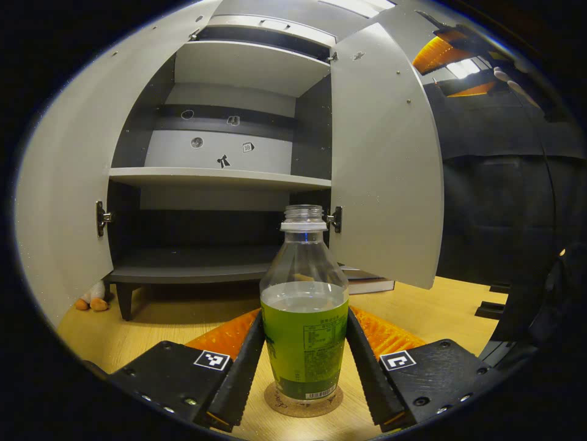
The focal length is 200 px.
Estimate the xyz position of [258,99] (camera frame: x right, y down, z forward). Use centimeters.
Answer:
(-13.3, -48.2, 56.9)

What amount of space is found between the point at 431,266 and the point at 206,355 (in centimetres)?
26.8

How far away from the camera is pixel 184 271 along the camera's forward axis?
0.311 meters

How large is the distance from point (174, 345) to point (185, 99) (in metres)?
0.709

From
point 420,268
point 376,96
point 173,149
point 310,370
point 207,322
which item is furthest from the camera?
point 173,149

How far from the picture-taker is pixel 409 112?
0.227 m

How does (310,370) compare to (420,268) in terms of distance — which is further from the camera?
(420,268)

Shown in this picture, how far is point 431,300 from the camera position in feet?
1.218

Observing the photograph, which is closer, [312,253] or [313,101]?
[312,253]

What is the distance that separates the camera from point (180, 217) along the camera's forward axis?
1.649 ft

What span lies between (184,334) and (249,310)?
0.172 m

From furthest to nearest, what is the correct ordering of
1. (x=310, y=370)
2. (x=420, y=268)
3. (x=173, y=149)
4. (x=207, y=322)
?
(x=173, y=149) → (x=207, y=322) → (x=420, y=268) → (x=310, y=370)

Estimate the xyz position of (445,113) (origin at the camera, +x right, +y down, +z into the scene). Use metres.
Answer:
(0.824, -0.696, 0.691)

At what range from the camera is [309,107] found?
0.537 meters

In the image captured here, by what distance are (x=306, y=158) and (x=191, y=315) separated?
0.549 meters

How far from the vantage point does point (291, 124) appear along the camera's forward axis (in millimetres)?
638

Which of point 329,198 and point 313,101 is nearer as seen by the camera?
point 329,198

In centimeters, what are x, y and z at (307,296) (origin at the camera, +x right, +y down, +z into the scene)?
(0.7, 4.8, 10.4)

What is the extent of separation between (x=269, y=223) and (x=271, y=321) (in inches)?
20.72

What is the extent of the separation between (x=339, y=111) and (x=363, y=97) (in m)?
0.084

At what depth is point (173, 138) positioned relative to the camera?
1.542 ft

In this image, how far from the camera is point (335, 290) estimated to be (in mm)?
110

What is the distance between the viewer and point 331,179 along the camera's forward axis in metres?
0.419
